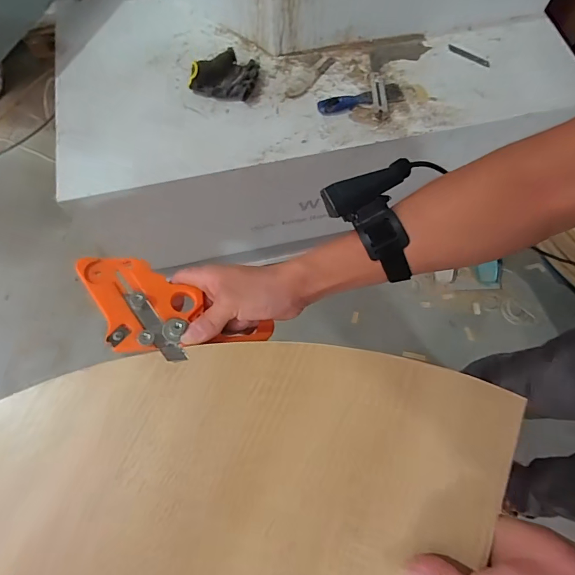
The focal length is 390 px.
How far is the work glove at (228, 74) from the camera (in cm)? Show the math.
Endpoints: (190, 73), (259, 73)
Real size ~ 14.1 cm
Apparent size = 259 - 190 = 69 px
Distance from the camera = focal length * real size / apparent size = 390 * 14.1 / 69 = 79.7 cm
